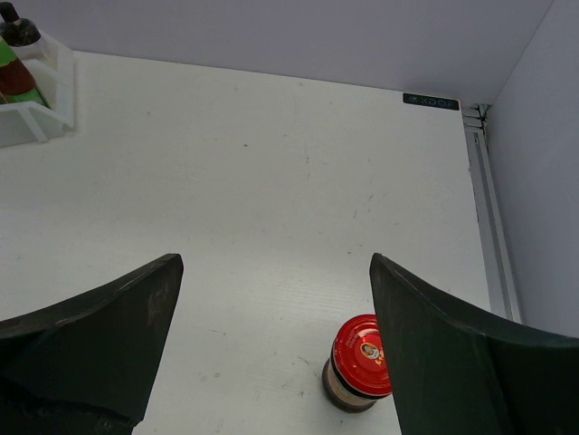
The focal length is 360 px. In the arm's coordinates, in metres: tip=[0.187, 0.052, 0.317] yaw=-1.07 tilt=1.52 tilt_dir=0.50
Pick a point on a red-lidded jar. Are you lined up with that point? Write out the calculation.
Red-lidded jar: at (355, 375)
Going straight down, the gripper lands at: (282, 397)
Gap right in the image ≈ 0.060 m
Gap up in the image ≈ -0.007 m (as if seen from straight overhead; perspective puts the point's pixel above the landing spot)
Image right, in the arm's axes = (cos(yaw), sin(yaw)) = (cos(-1.07), sin(-1.07)) = (0.480, -0.877)
Image up, in the arm's axes = (-sin(yaw), cos(yaw)) = (0.877, 0.480)
Move = gap right × image right + gap up × image up = 0.060 × (0.480, -0.877) + (-0.007) × (0.877, 0.480) = (0.023, -0.056) m
Target = tip + move = (0.187, 0.052) + (0.023, -0.056) = (0.210, -0.004) m
Length of the move = √(0.023² + (-0.056)²) = 0.061 m
Lined up (within 0.02 m)? 0.061 ≥ 0.02, so no
